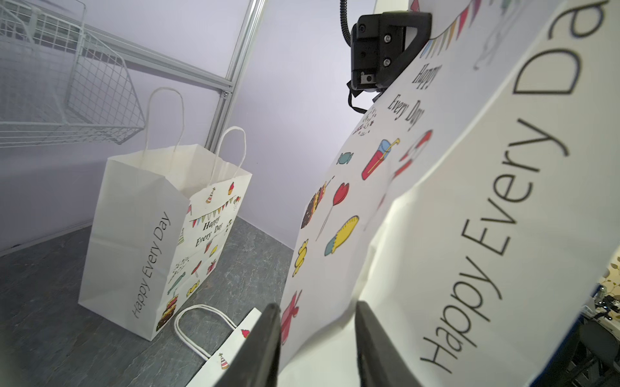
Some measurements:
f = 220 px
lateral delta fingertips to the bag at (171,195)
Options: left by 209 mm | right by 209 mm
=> left by 209 mm
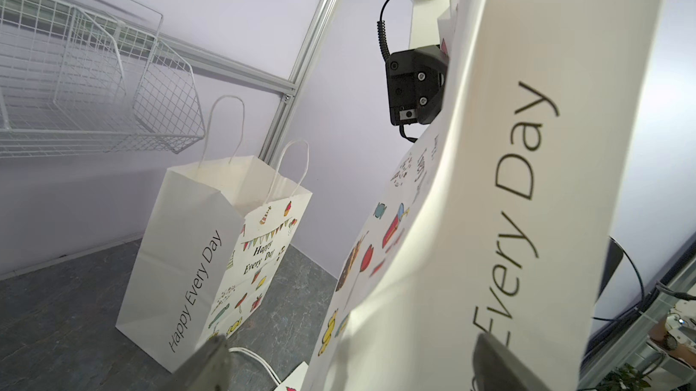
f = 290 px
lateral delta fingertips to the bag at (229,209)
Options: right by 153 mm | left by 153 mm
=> left by 153 mm
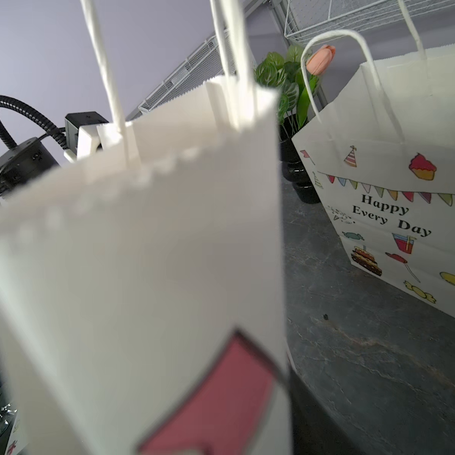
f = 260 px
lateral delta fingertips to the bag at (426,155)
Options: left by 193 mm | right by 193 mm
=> right by 193 mm
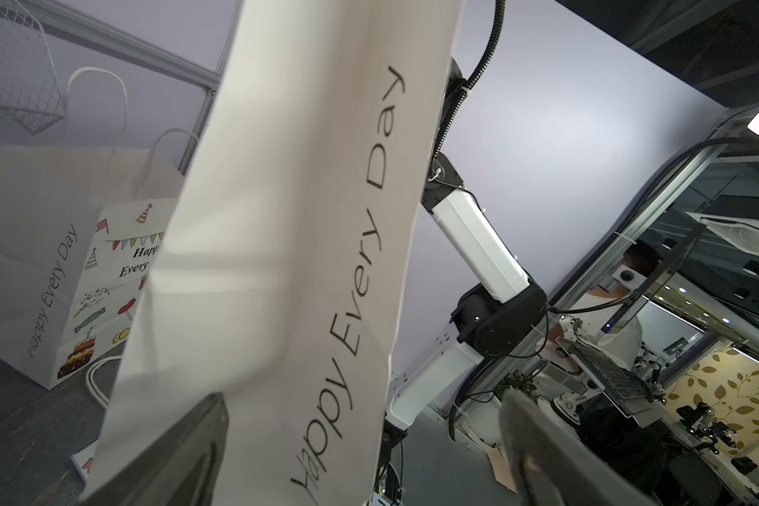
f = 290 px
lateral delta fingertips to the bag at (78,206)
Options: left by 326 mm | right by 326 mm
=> left by 326 mm
